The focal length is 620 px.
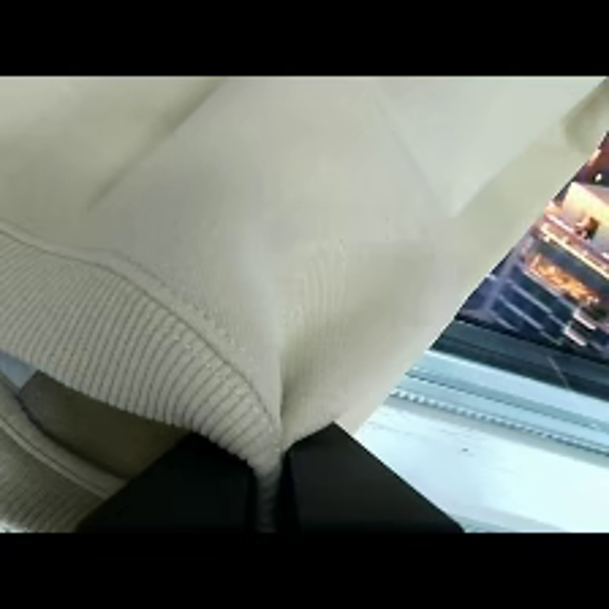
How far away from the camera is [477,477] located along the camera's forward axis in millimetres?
444

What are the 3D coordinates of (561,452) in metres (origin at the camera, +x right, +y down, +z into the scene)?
(0.206, 0.081, 0.432)

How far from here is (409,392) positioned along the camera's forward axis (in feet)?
1.374

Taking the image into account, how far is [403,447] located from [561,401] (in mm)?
108

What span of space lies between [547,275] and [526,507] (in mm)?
183

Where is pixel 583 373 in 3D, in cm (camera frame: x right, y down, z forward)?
(20.7, 2.5, 40.4)

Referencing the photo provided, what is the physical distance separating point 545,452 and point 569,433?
0.82 inches

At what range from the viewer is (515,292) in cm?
37.5

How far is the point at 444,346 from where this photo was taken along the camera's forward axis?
15.72 inches

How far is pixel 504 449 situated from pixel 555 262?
141 mm

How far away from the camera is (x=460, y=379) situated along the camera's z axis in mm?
411

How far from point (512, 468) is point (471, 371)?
0.087 meters

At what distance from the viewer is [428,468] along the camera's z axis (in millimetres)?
443

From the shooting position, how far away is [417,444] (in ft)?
1.428

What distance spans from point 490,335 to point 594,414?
97 millimetres

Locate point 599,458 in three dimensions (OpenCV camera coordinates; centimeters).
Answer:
(23.2, 8.5, 43.2)

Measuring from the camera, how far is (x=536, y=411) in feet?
1.375

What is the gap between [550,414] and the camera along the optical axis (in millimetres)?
420
